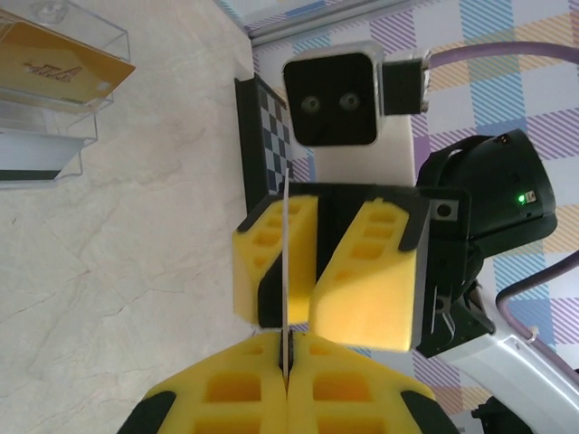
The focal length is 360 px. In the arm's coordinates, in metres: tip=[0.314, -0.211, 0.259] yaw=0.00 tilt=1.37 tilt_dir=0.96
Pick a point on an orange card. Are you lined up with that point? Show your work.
Orange card: pixel (59, 59)
Where the gripper would land if it went straight down: left of the image
Gap right in the image ≈ -0.004 m
Gap up in the image ≈ 0.171 m
Image right, in the arm's axes = (cos(yaw), sin(yaw)) = (cos(0.00), sin(0.00)) = (1.000, 0.000)
Image up, in the arm's axes = (-sin(yaw), cos(yaw)) = (0.000, 1.000)
Move = gap right × image right + gap up × image up = -0.004 × (1.000, 0.000) + 0.171 × (0.000, 1.000) = (-0.004, 0.171) m
New position = tip + move = (0.314, -0.211) + (-0.004, 0.171) = (0.310, -0.040) m
Length of the move = √((-0.004)² + 0.171²) = 0.171 m
Lined up (within 0.02 m)? 0.171 ≥ 0.02, so no
